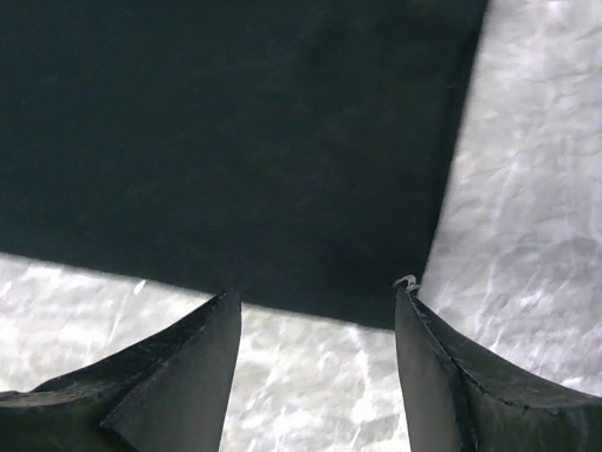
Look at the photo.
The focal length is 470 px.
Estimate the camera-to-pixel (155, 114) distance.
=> 187 mm
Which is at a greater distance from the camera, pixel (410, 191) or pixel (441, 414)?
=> Pixel (410, 191)
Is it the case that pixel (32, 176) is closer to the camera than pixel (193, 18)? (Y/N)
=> N
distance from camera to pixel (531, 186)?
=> 169 mm
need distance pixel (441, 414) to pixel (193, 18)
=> 157 mm
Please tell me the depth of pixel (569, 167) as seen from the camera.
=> 164 mm
